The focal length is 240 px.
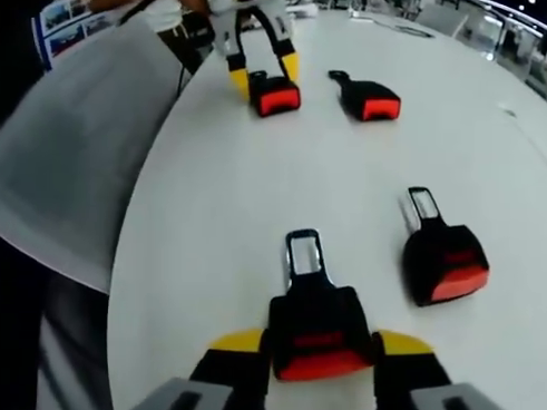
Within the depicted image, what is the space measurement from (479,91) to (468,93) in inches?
2.42

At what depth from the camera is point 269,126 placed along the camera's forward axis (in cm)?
24.8

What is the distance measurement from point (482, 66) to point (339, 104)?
0.76m

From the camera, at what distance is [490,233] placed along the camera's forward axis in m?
0.13

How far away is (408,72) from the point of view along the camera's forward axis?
33.6 cm

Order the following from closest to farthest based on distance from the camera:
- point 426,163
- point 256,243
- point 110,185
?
1. point 256,243
2. point 426,163
3. point 110,185

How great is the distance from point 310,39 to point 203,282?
0.63 metres

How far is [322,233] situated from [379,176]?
0.247 ft

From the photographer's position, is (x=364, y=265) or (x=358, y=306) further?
(x=364, y=265)

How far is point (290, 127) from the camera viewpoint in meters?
0.24

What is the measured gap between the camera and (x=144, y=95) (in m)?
0.30

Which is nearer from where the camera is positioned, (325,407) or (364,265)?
(325,407)

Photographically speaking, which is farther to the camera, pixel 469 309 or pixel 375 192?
pixel 375 192

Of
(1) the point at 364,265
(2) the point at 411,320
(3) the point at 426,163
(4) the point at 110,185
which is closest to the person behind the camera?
(2) the point at 411,320

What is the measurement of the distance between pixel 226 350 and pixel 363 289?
0.301 ft

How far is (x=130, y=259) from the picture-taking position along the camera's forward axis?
0.564ft

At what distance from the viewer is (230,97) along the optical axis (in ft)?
1.02

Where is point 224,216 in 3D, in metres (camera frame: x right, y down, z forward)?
(-0.038, 0.009, 0.182)

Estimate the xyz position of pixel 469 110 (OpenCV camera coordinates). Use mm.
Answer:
(294, -161, 252)

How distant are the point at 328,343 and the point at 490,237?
0.537 feet

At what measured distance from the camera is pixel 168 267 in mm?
162

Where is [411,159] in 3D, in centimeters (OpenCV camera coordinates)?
(12.8, -4.6, 19.3)

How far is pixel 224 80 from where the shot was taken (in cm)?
36.5
